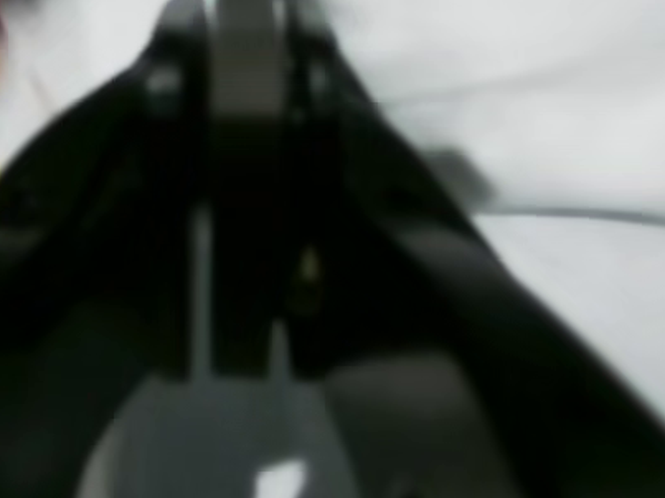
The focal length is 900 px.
Taking depth into account, the point at column 650, row 134 and the point at column 497, row 178 are 2.8 cm apart.
The distance separating the point at column 604, row 317 and the point at column 472, row 43 is roughly 5.9 cm.
The depth of the point at column 604, row 317 is 16.1 cm.
From the point at column 613, row 164 to the point at column 637, row 172 it is 0.4 cm.
